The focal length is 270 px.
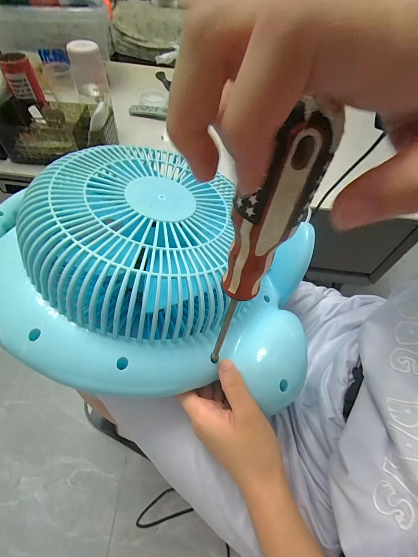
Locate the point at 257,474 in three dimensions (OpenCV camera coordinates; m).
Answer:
(0.041, 0.166, 0.226)

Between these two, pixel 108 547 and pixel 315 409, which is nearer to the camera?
pixel 315 409

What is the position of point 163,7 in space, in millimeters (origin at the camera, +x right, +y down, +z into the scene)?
(-236, -1416, 1392)

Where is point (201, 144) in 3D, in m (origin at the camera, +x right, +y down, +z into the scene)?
(-0.003, -0.048, 0.095)

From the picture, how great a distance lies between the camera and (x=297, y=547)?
0.659 feet

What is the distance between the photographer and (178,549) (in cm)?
58.2

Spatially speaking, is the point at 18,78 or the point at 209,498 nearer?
the point at 209,498

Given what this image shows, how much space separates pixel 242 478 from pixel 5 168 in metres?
0.746

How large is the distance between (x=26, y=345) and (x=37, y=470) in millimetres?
630

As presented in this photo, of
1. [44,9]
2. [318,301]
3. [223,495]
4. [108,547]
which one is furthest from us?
[44,9]

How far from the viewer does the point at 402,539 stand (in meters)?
0.195

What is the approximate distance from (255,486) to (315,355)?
0.183 metres

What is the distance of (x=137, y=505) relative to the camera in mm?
616

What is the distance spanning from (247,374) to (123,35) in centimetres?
179.7

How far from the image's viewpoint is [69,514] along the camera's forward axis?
0.601 metres

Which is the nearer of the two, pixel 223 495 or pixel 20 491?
pixel 223 495

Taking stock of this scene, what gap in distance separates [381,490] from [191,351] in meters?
0.189

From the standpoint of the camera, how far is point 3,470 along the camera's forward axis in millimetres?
641

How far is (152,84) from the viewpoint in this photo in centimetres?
89.9

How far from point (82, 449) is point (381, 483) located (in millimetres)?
706

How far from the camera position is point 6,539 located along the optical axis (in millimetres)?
576

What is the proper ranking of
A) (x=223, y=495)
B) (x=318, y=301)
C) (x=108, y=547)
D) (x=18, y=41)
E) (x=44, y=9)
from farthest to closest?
(x=18, y=41), (x=44, y=9), (x=108, y=547), (x=318, y=301), (x=223, y=495)

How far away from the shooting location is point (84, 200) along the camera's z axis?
25.5cm
